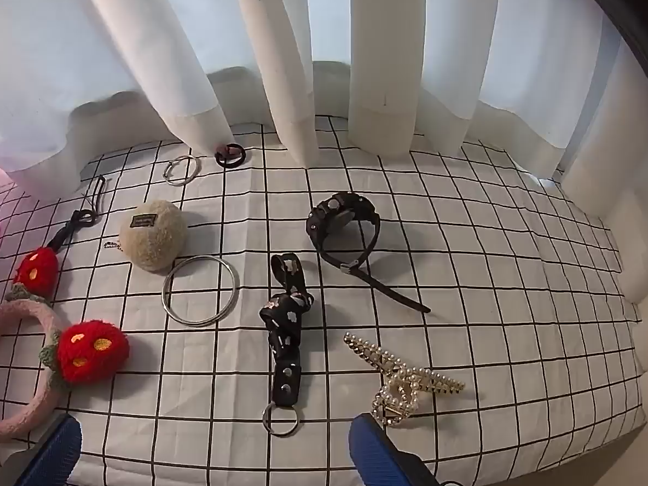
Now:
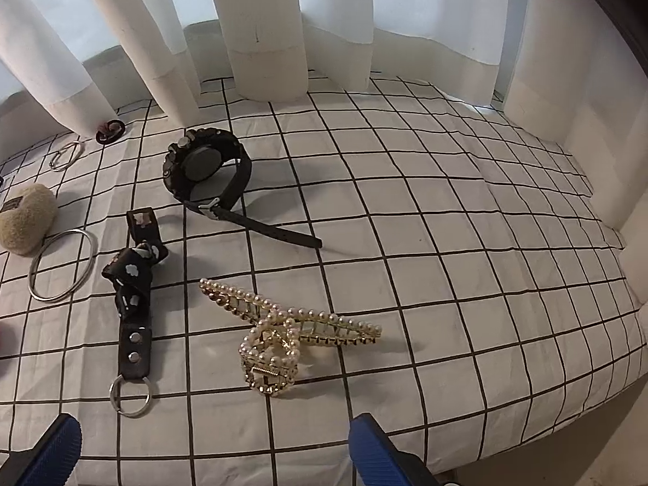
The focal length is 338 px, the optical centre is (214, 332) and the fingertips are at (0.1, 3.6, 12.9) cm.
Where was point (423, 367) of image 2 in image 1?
[484, 411]
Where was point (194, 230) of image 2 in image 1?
[328, 280]
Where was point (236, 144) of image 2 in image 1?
[373, 212]
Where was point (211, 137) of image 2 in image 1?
[355, 203]
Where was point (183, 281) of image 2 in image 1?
[323, 326]
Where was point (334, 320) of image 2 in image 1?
[434, 375]
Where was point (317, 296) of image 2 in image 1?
[421, 352]
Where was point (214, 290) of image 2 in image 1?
[353, 341]
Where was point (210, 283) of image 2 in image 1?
[350, 335]
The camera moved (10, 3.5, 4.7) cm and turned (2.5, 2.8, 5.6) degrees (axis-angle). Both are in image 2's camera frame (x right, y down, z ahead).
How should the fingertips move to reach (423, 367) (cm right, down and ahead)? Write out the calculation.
Match in image 1: (484, 411)
Lens distortion: too large to triangulate
Estimated depth ≈ 17.8 cm
Right of the camera ≈ 12.8 cm
Down from the camera ≈ 2.1 cm
Offset = (right, down, depth) - fingertips = (12.8, 2.1, 17.8) - (0.1, 3.6, 12.9) = (12.7, -1.5, 4.9) cm
Between the fingers? no
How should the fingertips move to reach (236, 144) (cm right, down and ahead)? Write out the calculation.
Match in image 1: (373, 212)
Lens distortion: too large to triangulate
Estimated depth ≈ 22.1 cm
Right of the camera ≈ 1.6 cm
Down from the camera ≈ -14.0 cm
Offset = (right, down, depth) - fingertips = (1.6, -14.0, 22.1) - (0.1, 3.6, 12.9) = (1.5, -17.6, 9.2) cm
Between the fingers? no
